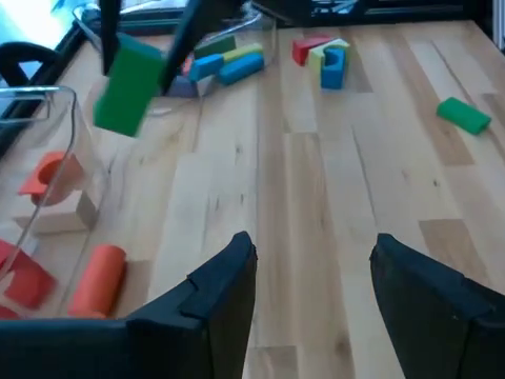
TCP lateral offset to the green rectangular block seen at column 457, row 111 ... 215 millimeters to the right
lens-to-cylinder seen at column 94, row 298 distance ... 277 millimeters
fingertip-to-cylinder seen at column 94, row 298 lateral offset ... 164 millimeters to the left
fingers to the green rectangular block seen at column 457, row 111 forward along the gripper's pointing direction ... 349 millimeters
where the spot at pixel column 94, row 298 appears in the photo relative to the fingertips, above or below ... below
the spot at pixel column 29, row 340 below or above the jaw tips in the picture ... below
